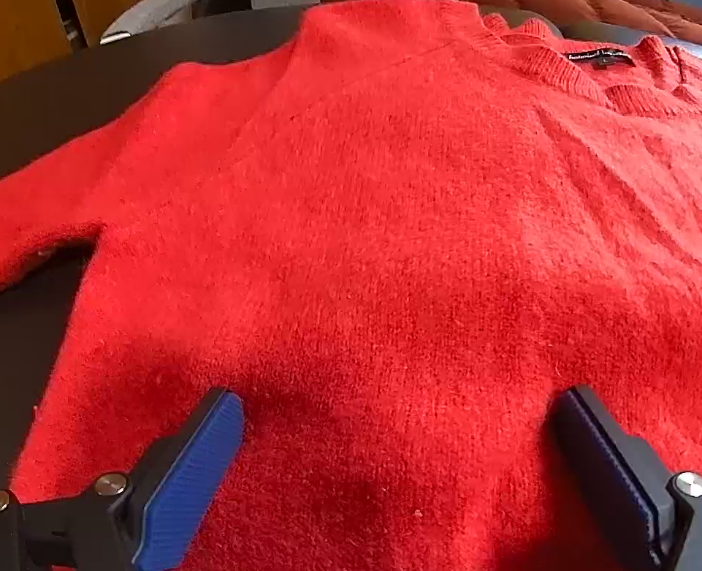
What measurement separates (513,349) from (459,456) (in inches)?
1.32

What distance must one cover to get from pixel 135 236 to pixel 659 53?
318 mm

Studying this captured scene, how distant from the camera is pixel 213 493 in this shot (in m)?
0.10

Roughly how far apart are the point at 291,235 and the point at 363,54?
0.423 ft

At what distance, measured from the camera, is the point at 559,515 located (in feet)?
0.31

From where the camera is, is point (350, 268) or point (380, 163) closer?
point (350, 268)

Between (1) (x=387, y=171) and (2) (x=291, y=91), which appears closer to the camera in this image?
(1) (x=387, y=171)

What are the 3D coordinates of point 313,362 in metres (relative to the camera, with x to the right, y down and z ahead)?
(-0.010, 0.021, 0.120)

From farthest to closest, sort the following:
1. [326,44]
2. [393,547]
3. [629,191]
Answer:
1. [326,44]
2. [629,191]
3. [393,547]

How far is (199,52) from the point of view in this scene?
0.31m

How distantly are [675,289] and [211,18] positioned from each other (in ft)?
1.42

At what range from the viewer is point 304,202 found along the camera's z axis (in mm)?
159

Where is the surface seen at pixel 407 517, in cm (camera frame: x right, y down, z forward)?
(1.3, 5.6, 9.8)

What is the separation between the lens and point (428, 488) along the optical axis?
0.10m

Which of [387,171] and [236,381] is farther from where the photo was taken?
[387,171]

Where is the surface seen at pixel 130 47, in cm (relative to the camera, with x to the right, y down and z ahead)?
(-22.6, -23.0, 36.1)

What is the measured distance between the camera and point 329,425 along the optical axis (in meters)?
0.11

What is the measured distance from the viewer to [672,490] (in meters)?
0.07

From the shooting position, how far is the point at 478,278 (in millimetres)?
127

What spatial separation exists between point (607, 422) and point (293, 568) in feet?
0.28

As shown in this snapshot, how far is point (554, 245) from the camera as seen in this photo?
0.13 m

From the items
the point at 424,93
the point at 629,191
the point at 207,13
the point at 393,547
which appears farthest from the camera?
the point at 207,13

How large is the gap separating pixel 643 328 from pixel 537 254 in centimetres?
4.1
